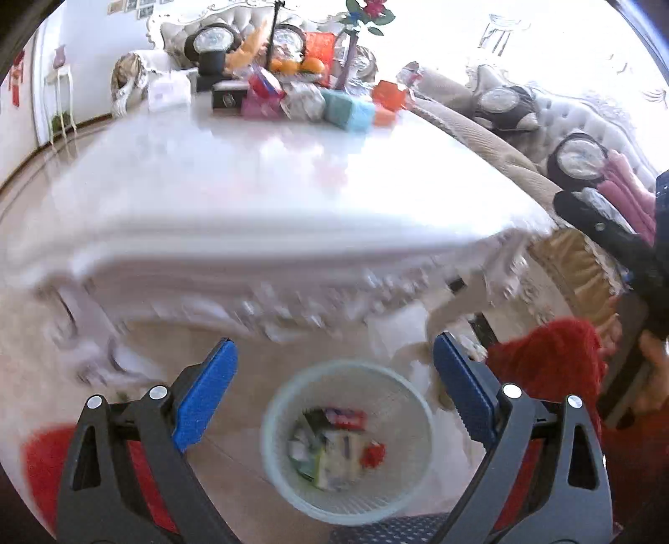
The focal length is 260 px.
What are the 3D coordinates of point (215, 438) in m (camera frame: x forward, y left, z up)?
(0.417, 0.252, -0.355)

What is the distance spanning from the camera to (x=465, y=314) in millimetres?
517

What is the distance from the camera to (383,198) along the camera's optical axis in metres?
0.212

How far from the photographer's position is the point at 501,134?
44.51 inches

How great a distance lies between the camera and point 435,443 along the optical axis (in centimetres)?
29.5

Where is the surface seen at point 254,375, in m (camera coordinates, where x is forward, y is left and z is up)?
(0.538, 0.184, -0.239)

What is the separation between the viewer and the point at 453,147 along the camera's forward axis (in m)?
0.442

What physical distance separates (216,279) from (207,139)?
0.170m

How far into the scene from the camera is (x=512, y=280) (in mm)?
415

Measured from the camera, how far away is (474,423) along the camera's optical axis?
0.067 metres

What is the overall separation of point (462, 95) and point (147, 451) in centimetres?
195.8

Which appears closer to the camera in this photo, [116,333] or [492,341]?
[116,333]

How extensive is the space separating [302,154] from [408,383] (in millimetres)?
346

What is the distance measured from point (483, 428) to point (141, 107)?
28.06 inches

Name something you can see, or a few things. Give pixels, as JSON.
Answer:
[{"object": "pale green mesh waste basket", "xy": [276, 456]}]

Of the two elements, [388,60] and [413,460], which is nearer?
[413,460]

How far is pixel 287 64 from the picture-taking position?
0.595 m

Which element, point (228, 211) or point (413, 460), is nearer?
point (228, 211)
